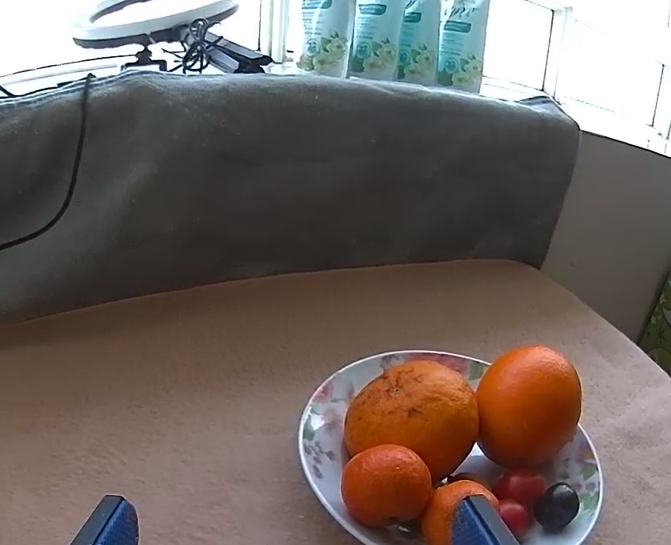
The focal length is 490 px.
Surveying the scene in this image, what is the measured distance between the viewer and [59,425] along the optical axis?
0.266 metres

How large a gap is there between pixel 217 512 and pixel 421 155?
34.5 cm

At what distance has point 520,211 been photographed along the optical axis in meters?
0.513

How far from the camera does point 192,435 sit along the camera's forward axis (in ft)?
0.906

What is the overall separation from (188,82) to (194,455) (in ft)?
0.889

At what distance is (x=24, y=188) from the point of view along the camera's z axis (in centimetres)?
30.7

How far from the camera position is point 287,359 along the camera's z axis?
0.354 metres

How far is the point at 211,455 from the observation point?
10.39 inches

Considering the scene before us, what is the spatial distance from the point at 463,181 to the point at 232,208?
22.8cm

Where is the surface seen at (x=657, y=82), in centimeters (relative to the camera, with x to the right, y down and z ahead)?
(128.3, -83.0, 154.0)

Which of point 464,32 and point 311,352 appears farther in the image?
point 464,32

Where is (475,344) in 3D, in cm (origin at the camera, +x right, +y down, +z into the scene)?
(11.9, 5.8, 39.6)

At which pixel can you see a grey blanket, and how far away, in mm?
(186, 193), 355 mm

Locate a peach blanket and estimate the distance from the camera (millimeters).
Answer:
[67,447], 251 millimeters

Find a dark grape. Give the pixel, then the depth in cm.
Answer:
(556,504), 20.4 cm

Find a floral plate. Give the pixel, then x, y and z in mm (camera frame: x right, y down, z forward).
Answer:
(317, 435), at (-9, 88, 255)

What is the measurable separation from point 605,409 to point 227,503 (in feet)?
0.962

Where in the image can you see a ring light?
(156, 11)

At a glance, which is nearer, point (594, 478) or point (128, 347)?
point (594, 478)

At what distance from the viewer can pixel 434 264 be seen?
0.505m

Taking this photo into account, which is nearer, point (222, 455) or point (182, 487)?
point (182, 487)

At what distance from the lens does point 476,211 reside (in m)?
0.493
